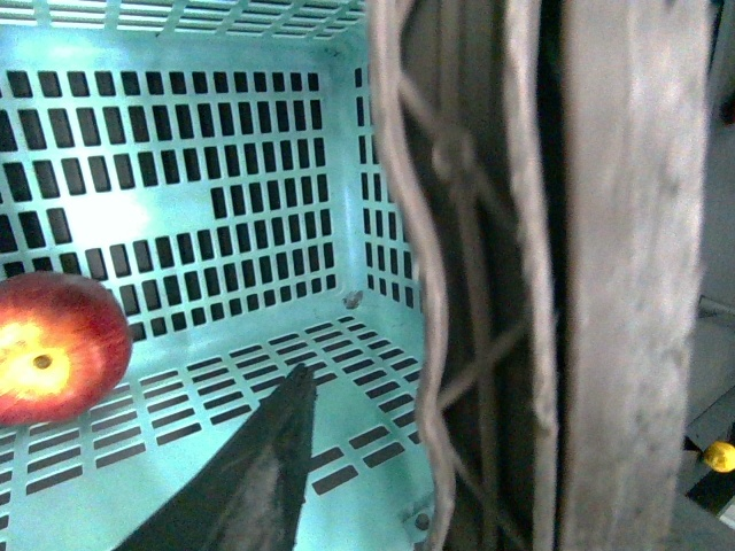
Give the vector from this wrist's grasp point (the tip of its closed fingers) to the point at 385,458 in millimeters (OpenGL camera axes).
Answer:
(1, -73, -141)

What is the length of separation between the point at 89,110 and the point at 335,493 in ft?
0.819

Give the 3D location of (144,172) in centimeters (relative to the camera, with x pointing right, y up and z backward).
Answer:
(-13.8, 6.7, -28.2)

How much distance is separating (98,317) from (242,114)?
6.34 inches

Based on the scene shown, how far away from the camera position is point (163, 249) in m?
0.299

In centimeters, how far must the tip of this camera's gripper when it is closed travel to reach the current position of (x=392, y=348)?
23.7

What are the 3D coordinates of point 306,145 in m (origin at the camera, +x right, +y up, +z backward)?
(-0.045, 0.100, -0.337)

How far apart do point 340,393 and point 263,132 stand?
185 mm

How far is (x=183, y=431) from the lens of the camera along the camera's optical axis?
0.820ft

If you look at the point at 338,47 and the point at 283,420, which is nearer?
the point at 283,420

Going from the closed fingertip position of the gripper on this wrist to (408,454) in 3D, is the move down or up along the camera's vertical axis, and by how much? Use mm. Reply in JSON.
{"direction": "down", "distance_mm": 72}

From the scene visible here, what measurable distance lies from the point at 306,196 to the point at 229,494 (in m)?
0.300

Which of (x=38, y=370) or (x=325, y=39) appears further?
(x=325, y=39)

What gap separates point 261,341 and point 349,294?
0.274ft

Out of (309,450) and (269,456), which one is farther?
(309,450)

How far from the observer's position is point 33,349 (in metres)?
0.206

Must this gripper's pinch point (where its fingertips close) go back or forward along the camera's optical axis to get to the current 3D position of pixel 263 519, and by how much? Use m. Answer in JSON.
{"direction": "back", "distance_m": 0.035}

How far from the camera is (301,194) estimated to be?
0.344 metres

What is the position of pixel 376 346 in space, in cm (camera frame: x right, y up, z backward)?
(0.7, -4.8, -34.0)

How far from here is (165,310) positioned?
0.306 meters

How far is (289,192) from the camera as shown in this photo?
0.339 meters

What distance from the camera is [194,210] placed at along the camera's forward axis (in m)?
0.305

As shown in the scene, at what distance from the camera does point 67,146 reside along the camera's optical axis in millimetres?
257

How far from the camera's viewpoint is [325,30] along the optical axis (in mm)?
297

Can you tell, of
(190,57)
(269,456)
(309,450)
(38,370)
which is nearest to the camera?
(269,456)

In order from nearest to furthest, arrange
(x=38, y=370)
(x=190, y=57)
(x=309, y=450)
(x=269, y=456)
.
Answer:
(x=269, y=456) → (x=309, y=450) → (x=38, y=370) → (x=190, y=57)

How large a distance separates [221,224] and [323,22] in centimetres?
14.6
